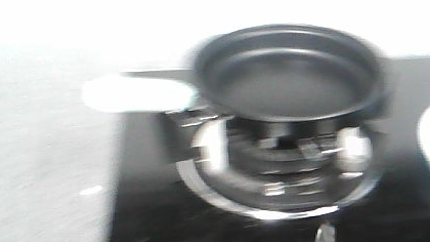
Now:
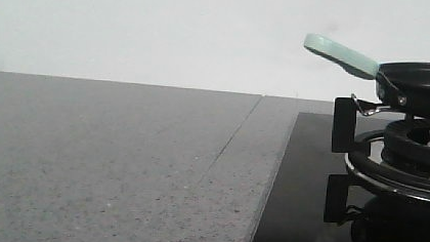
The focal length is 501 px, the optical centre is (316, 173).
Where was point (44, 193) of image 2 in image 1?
out of view
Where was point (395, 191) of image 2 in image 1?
[236, 211]
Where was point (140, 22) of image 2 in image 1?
out of view
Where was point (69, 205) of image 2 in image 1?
out of view
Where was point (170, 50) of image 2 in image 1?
out of view
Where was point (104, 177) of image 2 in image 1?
out of view
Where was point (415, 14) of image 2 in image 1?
out of view
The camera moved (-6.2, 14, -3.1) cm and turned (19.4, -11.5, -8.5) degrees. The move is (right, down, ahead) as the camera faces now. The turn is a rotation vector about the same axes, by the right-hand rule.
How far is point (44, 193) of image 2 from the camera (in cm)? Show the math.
Same point in image 1: out of view, so can't triangulate
Depth ≈ 37.0 cm
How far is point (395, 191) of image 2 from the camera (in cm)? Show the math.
Same point in image 1: (236, 211)
Lens distortion: small
Corrected for the turn = (236, 211) rotated by (-19.4, 11.5, 8.5) degrees = (317, 385)
Parallax in y = 385 − 191 = 194 px
Pixels from centre = 385 − 173 = 212 px
Depth = (focal length × move down − pixels from centre × move ahead) ÷ parallax = (501 × 14 − 212 × (-3.1)) ÷ 194 = (7014 − (-657.2)) ÷ 194 = 7671.2 ÷ 194 = 39.5 cm
